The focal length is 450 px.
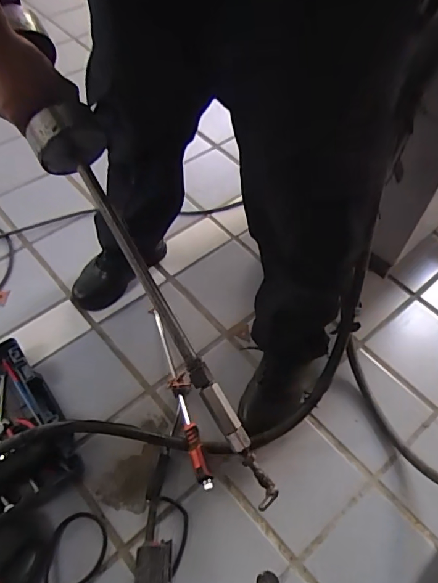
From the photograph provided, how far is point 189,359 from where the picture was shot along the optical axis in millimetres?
523

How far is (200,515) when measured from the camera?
791mm

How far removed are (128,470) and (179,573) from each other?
8.08 inches

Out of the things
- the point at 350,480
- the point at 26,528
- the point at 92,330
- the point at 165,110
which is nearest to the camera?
the point at 165,110

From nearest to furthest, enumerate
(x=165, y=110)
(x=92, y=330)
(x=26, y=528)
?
(x=165, y=110) < (x=26, y=528) < (x=92, y=330)

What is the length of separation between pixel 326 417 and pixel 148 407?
37.0 cm

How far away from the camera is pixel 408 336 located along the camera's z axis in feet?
3.436

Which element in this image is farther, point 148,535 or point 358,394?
point 358,394

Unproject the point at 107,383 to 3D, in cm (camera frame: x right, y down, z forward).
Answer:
(-24.4, 20.1, 96.5)

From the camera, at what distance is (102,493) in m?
0.816

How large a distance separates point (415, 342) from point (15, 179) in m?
1.180

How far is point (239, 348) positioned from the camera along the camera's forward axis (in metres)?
1.002

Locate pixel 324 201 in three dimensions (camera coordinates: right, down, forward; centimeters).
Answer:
(13.9, -11.8, 60.1)

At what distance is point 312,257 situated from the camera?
2.045 ft

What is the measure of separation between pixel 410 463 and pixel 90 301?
75.3cm

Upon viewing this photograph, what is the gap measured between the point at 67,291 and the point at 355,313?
26.45 inches

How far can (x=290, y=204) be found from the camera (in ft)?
2.036

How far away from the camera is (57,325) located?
102.7 centimetres

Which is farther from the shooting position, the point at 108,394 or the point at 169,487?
the point at 108,394

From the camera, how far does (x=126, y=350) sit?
3.318ft

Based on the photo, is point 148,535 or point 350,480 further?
point 350,480

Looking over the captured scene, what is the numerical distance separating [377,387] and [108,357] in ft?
1.947

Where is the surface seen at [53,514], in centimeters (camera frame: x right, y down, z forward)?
(-29.8, 40.3, 78.2)
